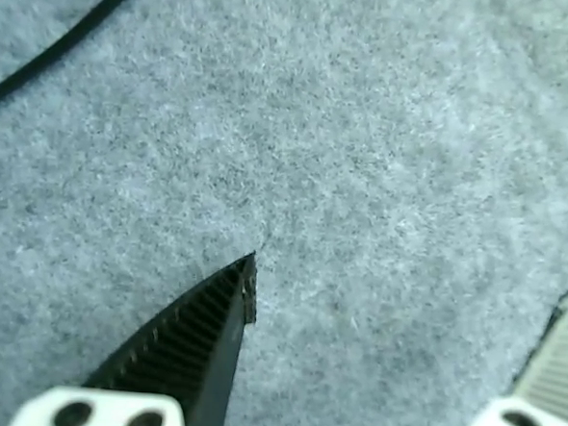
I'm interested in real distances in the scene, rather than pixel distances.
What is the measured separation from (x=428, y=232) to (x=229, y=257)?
0.059 metres

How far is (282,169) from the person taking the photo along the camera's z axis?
0.405 ft

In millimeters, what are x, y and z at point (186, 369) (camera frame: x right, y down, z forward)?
(-18, 29, 82)

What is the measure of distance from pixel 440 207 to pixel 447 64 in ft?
0.133

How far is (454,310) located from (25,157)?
130 millimetres

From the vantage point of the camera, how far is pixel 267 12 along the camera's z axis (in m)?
0.117

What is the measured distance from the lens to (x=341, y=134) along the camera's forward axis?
0.405ft

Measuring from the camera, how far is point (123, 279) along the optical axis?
12.4 cm

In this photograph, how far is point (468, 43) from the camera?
0.123 meters

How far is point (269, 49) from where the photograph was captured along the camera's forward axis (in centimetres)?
11.9

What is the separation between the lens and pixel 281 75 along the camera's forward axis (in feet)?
0.394

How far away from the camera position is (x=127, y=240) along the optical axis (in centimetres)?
12.3

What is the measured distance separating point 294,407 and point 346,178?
2.75 inches

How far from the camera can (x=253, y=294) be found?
12.2cm

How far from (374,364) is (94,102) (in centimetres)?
11.0

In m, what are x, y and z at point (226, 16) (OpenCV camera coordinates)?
(-0.015, -0.053, 0.117)

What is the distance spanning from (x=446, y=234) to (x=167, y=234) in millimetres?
81

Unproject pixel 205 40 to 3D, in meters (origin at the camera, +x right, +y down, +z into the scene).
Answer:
(-0.021, -0.047, 0.117)
